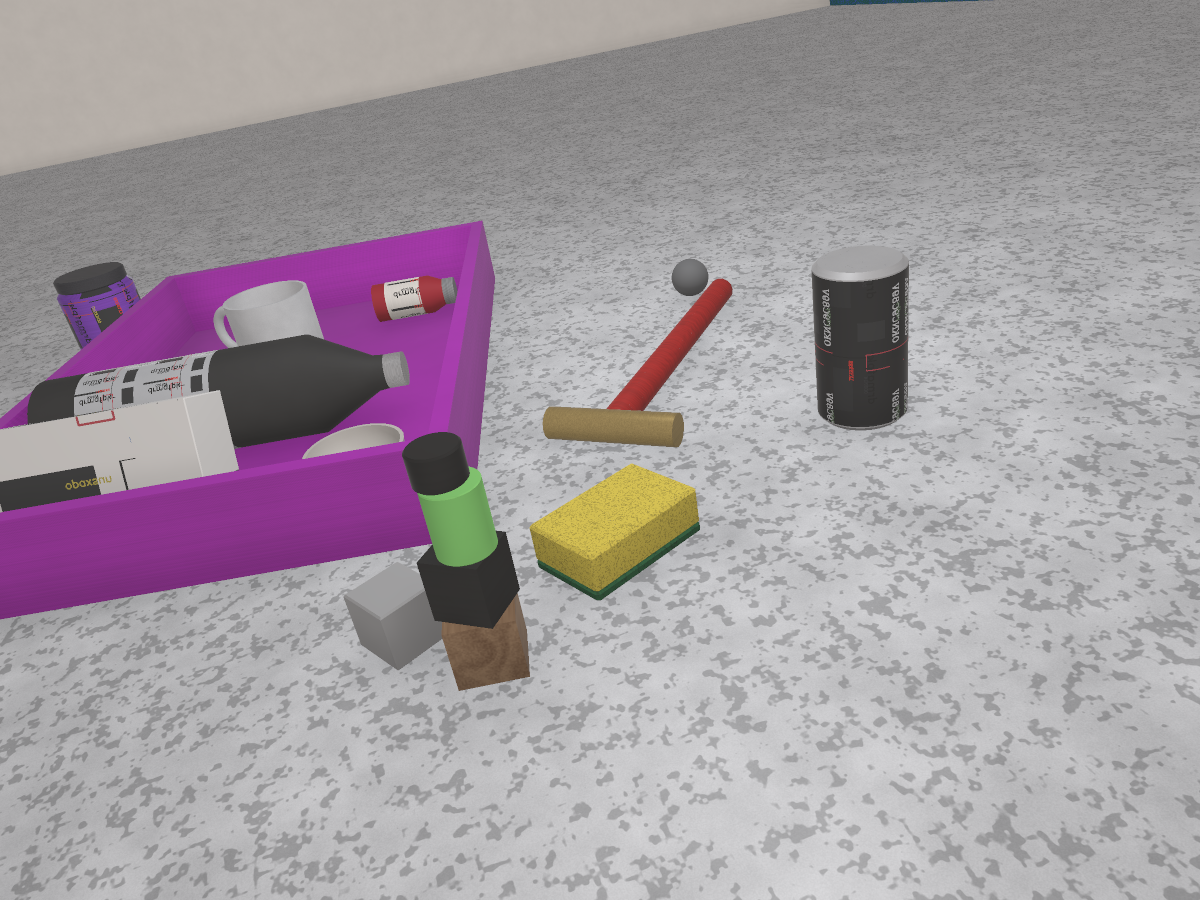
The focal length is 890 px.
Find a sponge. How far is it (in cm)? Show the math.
Pixel: (615, 530)
Endpoints: (549, 572), (687, 486)
Apparent span = √((687 − 549)² + (572 − 486)²) = 163 px
Real span ≈ 10.3 cm
Distance from the camera = focal length × real span ÷ apparent span = 890 × 10.3 ÷ 163 = 56.2 cm
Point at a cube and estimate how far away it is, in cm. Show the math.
Pixel: (394, 615)
Endpoints: (371, 579), (418, 654)
Apparent span = √((418 − 371)² + (654 − 579)²) = 89 px
Real span ≈ 5.1 cm
Distance from the camera = focal length × real span ÷ apparent span = 890 × 5.1 ÷ 89 = 51.0 cm
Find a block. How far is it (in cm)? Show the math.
Pixel: (470, 587)
Endpoints: (427, 595), (515, 573)
Apparent span = √((515 − 427)² + (595 − 573)²) = 91 px
Real span ≈ 4.7 cm
Distance from the camera = focal length × real span ÷ apparent span = 890 × 4.7 ÷ 91 = 46.0 cm
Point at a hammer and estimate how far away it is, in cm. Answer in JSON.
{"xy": [642, 389], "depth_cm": 73.2}
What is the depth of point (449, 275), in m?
1.127
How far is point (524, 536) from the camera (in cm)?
60.8
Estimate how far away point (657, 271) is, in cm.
106.5
